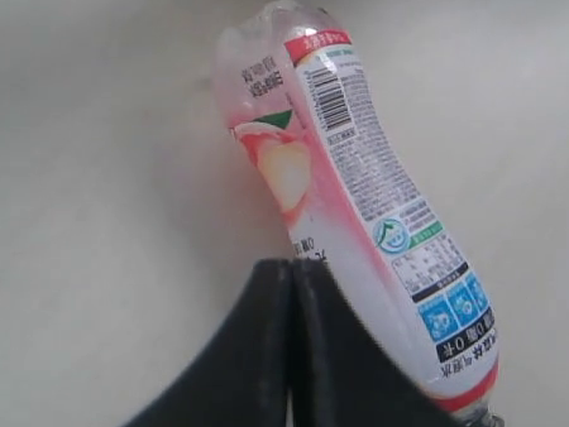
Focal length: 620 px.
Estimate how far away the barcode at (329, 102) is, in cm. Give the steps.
Physical span ≈ 2.4 cm
Endpoints: (319, 69), (338, 127)
Span in the image = √((338 - 319)² + (127 - 69)²) = 61 px
Depth = focal length · physical span / span in the image = 620 · 2.4 / 61 = 24.4 cm
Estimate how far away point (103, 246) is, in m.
0.272
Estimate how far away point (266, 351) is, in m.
0.083
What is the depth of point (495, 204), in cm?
31.9
